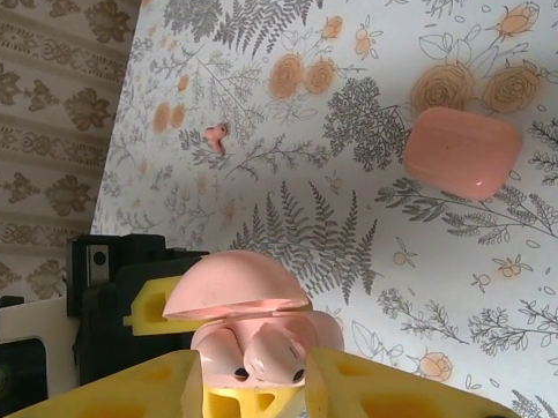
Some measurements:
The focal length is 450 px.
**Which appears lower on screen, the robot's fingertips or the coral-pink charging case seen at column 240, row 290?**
the robot's fingertips

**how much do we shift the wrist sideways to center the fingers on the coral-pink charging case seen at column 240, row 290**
left 0.3cm

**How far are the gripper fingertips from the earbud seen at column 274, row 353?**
~2.7cm

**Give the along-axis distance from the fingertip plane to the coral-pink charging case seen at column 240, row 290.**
~3.0cm

